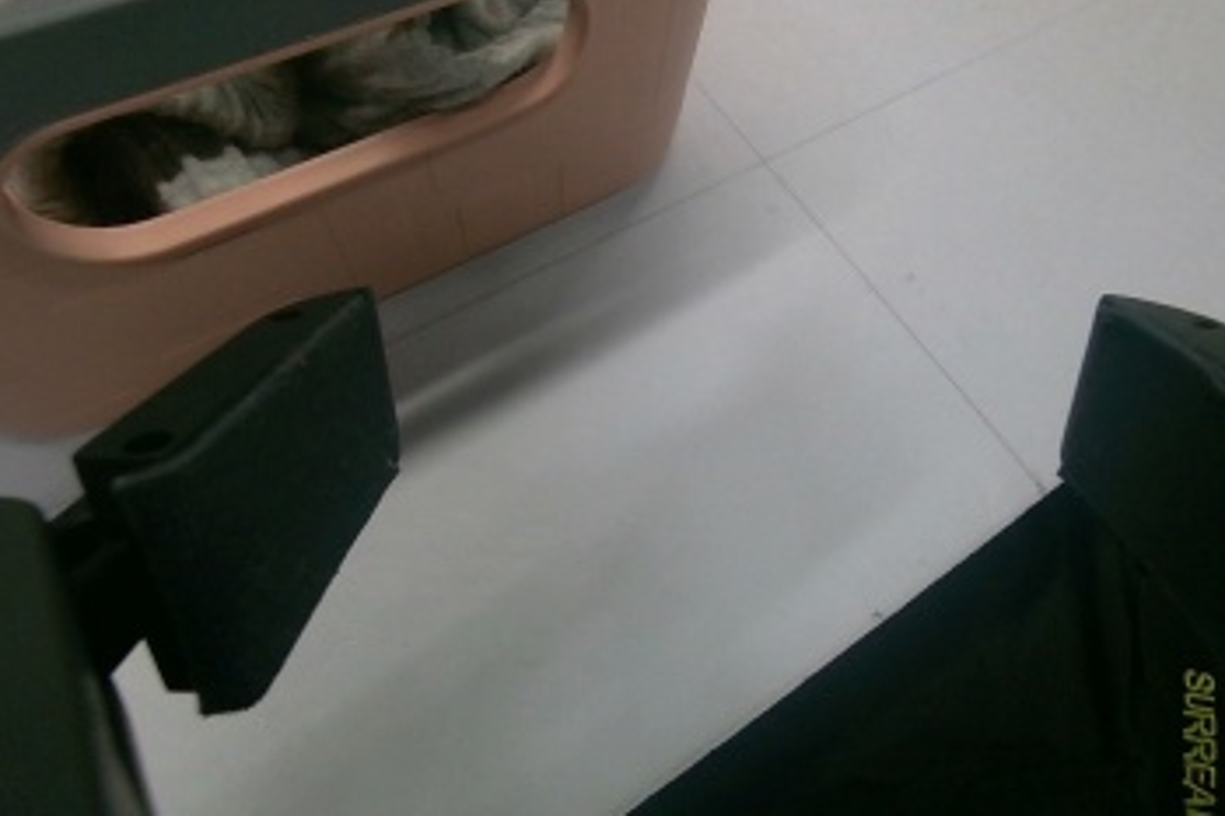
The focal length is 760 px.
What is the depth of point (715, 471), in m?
0.16
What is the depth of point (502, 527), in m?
0.15
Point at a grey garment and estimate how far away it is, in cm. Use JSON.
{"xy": [414, 71], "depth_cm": 11.7}
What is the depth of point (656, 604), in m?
0.15
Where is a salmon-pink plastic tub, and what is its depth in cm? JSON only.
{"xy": [82, 309], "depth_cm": 12.0}
